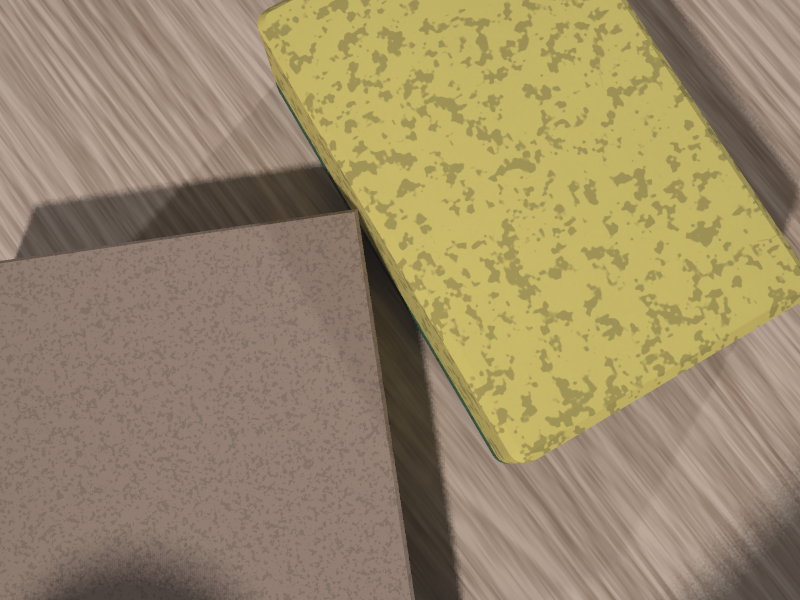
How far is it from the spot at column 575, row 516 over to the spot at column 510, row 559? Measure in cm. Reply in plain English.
Around 1.8 centimetres.
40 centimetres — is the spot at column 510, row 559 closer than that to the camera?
Yes.
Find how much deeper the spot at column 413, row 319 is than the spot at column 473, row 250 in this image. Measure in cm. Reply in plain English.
by 3.2 centimetres
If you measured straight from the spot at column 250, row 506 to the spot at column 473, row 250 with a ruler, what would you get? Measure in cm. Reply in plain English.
The distance is about 7.0 centimetres.
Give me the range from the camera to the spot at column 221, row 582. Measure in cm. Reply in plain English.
Roughly 19.4 centimetres from the viewpoint.
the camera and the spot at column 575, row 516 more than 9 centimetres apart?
Yes.
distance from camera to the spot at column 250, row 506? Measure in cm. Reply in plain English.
Estimated at 19.7 centimetres.
